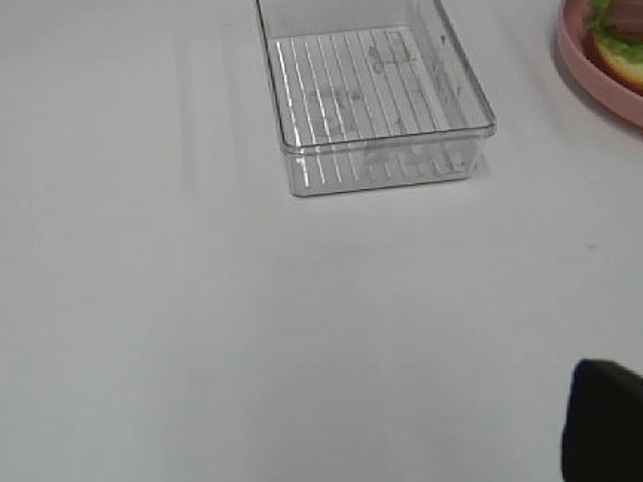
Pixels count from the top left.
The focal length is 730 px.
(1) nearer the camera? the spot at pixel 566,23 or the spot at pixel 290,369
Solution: The spot at pixel 290,369
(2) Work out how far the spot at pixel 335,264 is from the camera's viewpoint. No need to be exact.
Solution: 45 cm
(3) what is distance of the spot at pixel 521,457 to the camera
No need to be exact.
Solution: 37 cm
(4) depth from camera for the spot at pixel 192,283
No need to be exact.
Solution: 43 cm
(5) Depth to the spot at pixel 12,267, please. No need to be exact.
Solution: 44 cm
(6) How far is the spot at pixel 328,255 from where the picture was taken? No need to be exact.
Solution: 45 cm
